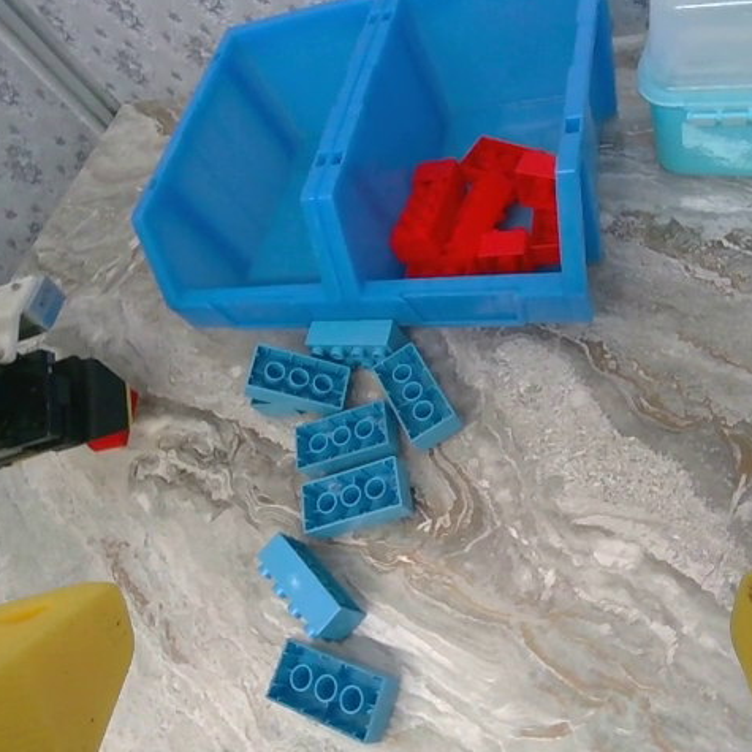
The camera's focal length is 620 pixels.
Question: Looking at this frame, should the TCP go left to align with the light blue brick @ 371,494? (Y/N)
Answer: Y

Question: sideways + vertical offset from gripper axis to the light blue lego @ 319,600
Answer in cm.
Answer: left 5.8 centimeters; down 18.1 centimeters

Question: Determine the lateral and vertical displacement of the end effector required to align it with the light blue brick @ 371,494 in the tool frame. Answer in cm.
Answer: left 3.2 centimeters; down 14.9 centimeters

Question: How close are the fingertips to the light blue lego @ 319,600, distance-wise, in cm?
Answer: 26.2 centimeters

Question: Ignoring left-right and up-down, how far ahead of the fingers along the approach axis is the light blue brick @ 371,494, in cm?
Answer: 23.1 centimeters

